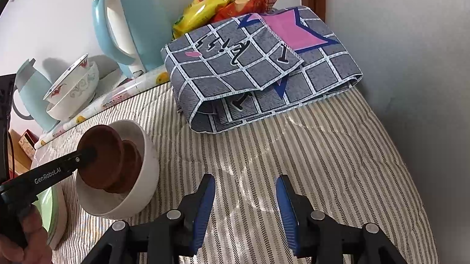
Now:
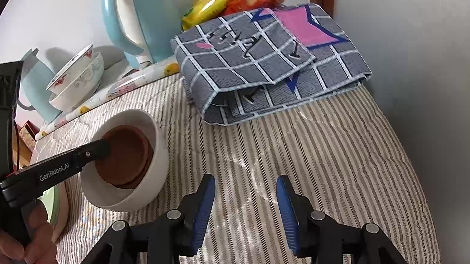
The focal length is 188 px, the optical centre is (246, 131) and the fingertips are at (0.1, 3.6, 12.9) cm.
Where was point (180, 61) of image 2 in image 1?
[170, 70]
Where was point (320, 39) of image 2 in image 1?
[309, 42]
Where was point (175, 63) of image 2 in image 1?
[165, 72]
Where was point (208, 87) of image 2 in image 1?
[194, 97]
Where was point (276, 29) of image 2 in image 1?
[264, 34]
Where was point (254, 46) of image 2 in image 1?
[242, 52]
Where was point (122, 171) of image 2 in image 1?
[115, 180]
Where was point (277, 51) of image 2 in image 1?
[265, 56]
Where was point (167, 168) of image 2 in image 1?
[158, 176]
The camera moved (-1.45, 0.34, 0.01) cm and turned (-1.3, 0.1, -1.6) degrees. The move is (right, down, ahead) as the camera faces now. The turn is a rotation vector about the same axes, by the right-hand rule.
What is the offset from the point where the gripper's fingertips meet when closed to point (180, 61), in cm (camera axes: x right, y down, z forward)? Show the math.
Same point in image 1: (170, 70)
Lens distortion: too large to triangulate
Depth by eye ≈ 23.8 cm
Right of the camera ≈ -9.1 cm
Down from the camera ≈ -9.9 cm
Offset = (right, down, depth) − fingertips = (-9.1, -9.9, 23.8) − (0.1, 3.6, 12.9) = (-9.2, -13.5, 10.9) cm
Between the fingers? no
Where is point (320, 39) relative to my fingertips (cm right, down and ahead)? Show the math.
Same point in image 1: (309, 42)
Lens distortion: too large to triangulate
Depth by eye ≈ 24.0 cm
Right of the camera ≈ 11.1 cm
Down from the camera ≈ -13.8 cm
Offset = (right, down, depth) − fingertips = (11.1, -13.8, 24.0) − (0.1, 3.6, 12.9) = (11.0, -17.4, 11.1) cm
Between the fingers? no
